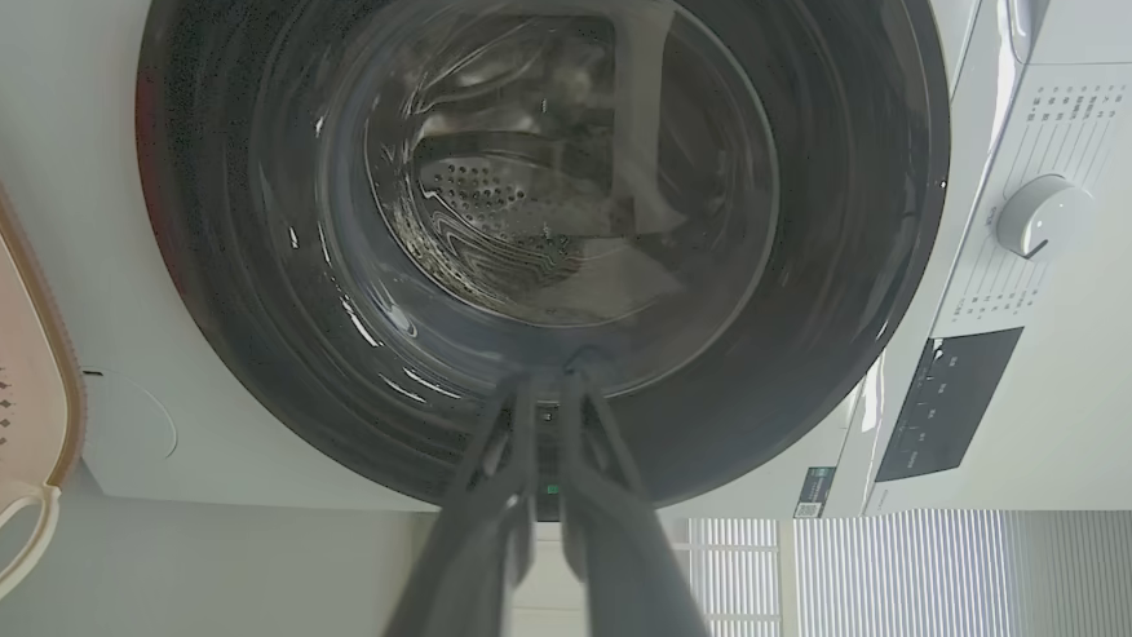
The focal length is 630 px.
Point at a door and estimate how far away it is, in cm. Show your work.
Location: (204, 160)
Edges: (147, 202), (940, 202)
Size in the image = 940 − 147 = 793 px
Real size ≈ 48.5 cm
Distance = focal length × real size ÷ size in the image = 630 × 48.5 ÷ 793 = 38.5 cm
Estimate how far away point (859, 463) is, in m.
0.54
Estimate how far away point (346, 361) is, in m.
0.46
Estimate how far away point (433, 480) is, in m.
0.49
